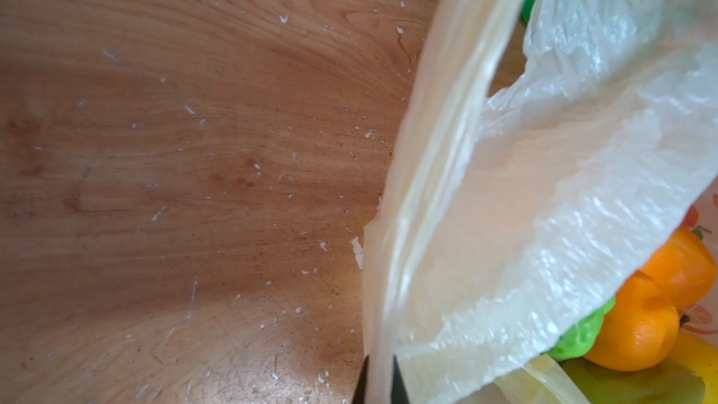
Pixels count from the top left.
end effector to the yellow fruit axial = 0.06m
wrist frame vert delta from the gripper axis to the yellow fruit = down by 0.10m
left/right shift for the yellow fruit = right by 0.23m
